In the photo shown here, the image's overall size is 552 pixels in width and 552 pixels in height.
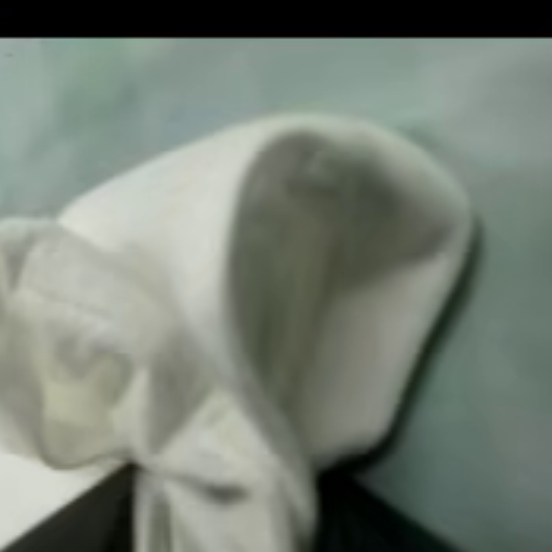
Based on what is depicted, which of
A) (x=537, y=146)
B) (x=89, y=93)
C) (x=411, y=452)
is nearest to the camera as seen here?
(x=537, y=146)

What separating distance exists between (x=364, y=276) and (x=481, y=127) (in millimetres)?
30

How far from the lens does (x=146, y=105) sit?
17.6 cm

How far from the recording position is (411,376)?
0.136 metres

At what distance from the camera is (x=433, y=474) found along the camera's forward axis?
0.140 meters

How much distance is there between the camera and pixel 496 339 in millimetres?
126

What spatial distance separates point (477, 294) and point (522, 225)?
0.043 ft

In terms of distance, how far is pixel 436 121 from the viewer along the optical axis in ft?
0.422

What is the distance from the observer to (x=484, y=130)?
122 mm

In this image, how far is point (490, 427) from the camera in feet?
0.437

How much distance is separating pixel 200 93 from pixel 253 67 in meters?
0.017

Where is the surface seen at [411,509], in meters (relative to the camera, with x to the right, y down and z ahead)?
(0.027, 0.046, 0.142)

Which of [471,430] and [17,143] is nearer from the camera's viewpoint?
[471,430]

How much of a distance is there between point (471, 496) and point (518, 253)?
4.8 cm

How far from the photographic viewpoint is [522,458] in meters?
0.128

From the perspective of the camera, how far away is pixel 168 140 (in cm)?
17.4

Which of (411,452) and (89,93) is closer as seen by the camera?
(411,452)

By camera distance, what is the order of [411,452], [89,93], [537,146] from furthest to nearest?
[89,93]
[411,452]
[537,146]

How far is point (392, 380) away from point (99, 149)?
105 millimetres

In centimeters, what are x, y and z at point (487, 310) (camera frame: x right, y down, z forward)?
(3.7, 0.6, 12.9)

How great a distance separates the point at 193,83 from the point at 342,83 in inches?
1.58

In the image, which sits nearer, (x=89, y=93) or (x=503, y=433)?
(x=503, y=433)

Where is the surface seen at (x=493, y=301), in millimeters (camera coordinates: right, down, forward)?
(37, 5, 128)
